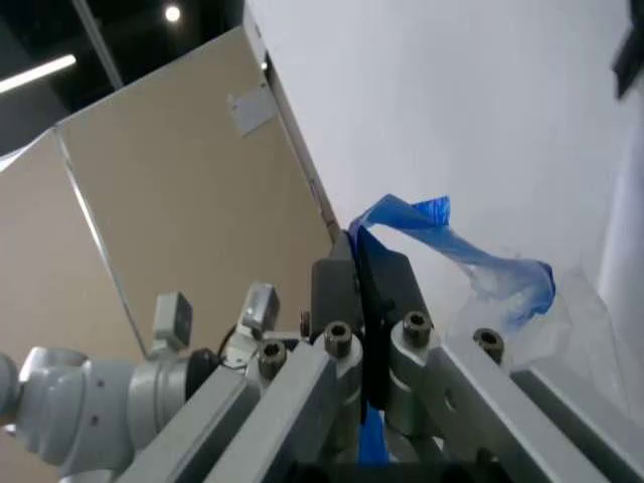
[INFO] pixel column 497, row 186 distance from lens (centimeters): 47.3
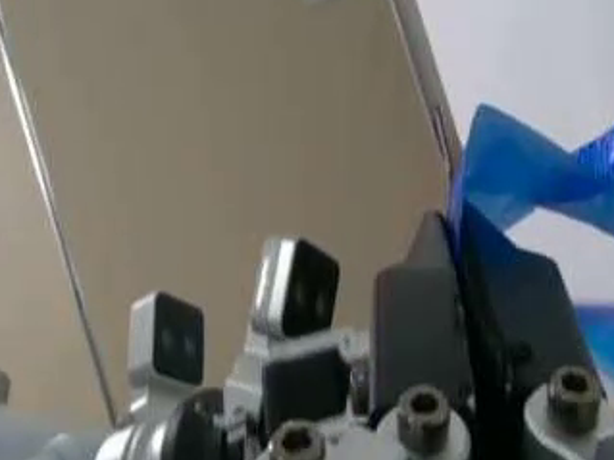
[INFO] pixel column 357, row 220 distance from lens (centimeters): 218.0
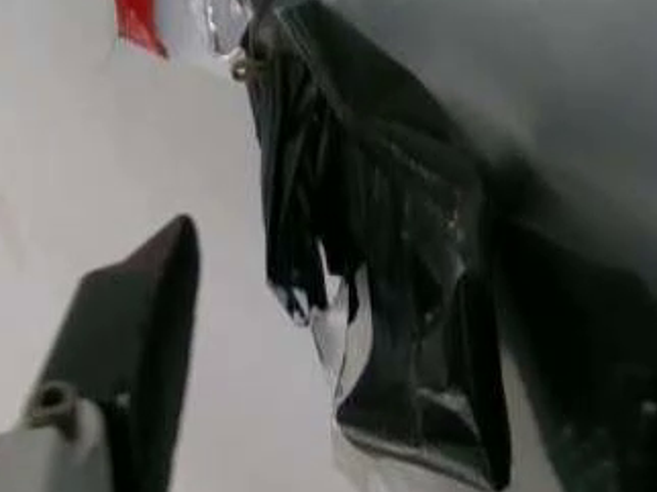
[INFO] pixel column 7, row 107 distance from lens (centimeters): 36.3
